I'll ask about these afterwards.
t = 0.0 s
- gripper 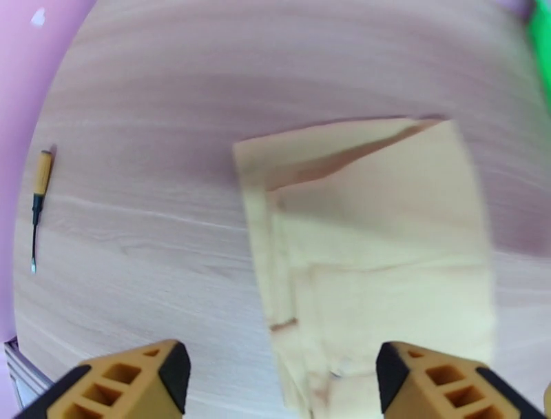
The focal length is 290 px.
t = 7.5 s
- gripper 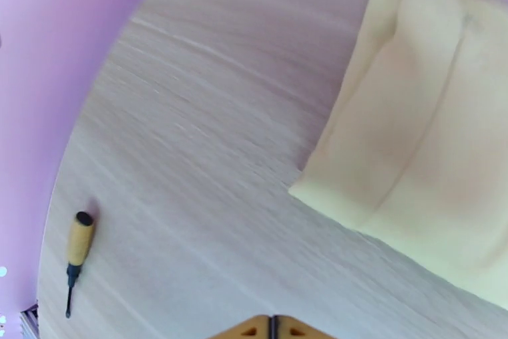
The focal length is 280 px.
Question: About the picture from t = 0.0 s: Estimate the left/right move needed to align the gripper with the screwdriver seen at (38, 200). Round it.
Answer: 0.31 m left

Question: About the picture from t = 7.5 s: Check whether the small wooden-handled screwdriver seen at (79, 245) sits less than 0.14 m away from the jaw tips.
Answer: nope

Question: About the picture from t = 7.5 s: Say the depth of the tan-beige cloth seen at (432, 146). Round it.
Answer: 0.12 m

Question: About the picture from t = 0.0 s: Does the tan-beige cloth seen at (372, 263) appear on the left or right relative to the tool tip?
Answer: right

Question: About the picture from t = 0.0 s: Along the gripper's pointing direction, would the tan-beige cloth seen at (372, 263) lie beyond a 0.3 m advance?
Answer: nope

